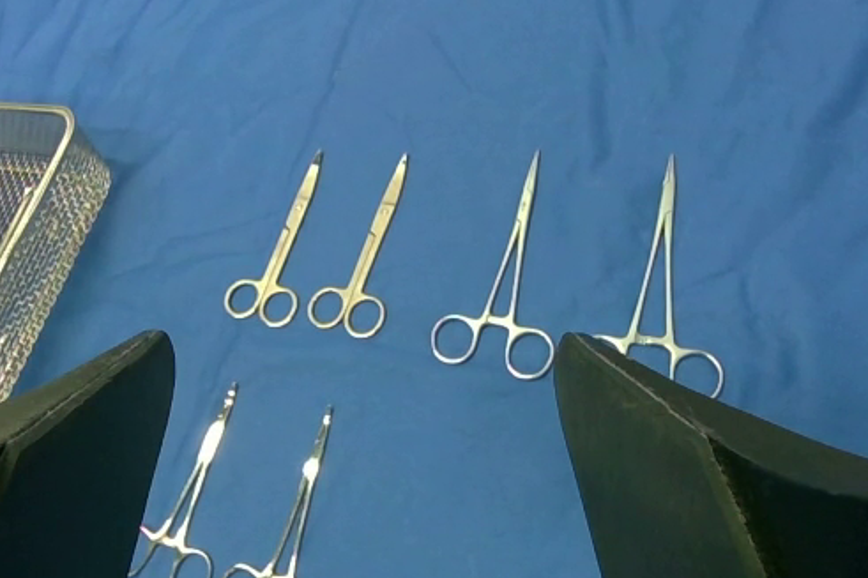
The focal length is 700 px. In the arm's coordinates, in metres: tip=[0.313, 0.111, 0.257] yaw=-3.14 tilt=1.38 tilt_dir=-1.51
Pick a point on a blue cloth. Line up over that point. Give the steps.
Blue cloth: pixel (762, 57)
Spot straight below the gripper: (488, 512)
Offset right in the image ≈ 0.202 m
Offset up in the image ≈ 0.274 m
Image right, in the arm's axes = (cos(yaw), sin(yaw)) = (cos(-3.14), sin(-3.14)) = (-1.000, -0.002)
Image up, in the arm's axes = (-sin(yaw), cos(yaw)) = (0.002, -1.000)
Move = offset right × image right + offset up × image up = 0.202 × (-1.000, -0.002) + 0.274 × (0.002, -1.000) = (-0.201, -0.274) m
New position = tip + move = (0.313, 0.111) + (-0.201, -0.274) = (0.112, -0.163) m
Length of the move = √((-0.201)² + (-0.274)²) = 0.340 m
Lined up before the move (within 0.02 m)? 0.340 ≥ 0.02, so no
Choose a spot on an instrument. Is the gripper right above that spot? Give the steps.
Instrument: pixel (476, 322)
Spot straight below the gripper: (488, 512)
Offset right in the image ≈ 0.001 m
Offset up in the image ≈ 0.108 m
Image right, in the arm's axes = (cos(yaw), sin(yaw)) = (cos(-3.14), sin(-3.14)) = (-1.000, -0.002)
Image up, in the arm's axes = (-sin(yaw), cos(yaw)) = (0.002, -1.000)
Move = offset right × image right + offset up × image up = 0.001 × (-1.000, -0.002) + 0.108 × (0.002, -1.000) = (-0.001, -0.108) m
New position = tip + move = (0.313, 0.111) + (-0.001, -0.108) = (0.312, 0.003) m
Length of the move = √((-0.001)² + (-0.108)²) = 0.108 m
Lined up (within 0.02 m)? 0.108 ≥ 0.02, so no
